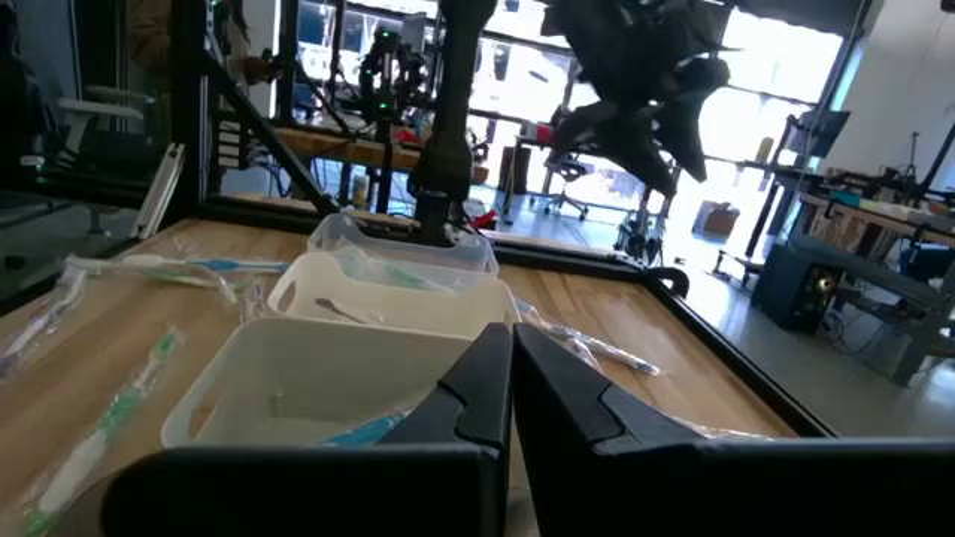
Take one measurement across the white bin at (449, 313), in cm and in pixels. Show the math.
Physical span ≈ 20.4 cm
Edge pixels: (279, 281), (517, 311)
Apparent span = sqrt((517 - 279)^2 + (311 - 281)^2) = 240 px
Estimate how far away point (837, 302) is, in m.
3.21
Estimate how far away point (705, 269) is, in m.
4.02
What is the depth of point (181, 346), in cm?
41.5
